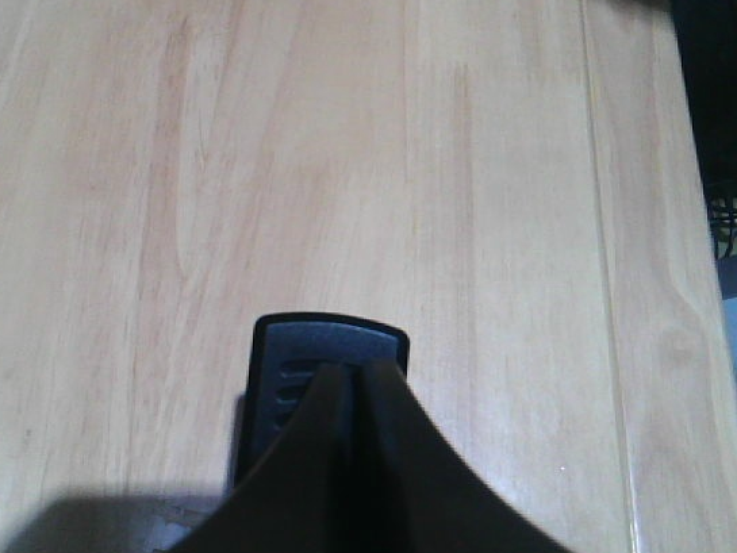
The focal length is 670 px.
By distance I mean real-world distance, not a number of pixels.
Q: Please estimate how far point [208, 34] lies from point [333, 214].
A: 0.089 m.
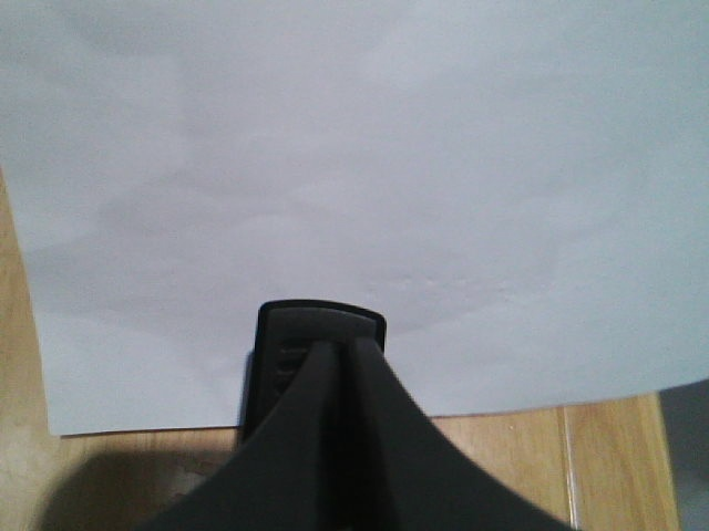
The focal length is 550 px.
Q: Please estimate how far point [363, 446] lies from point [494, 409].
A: 0.139 m.
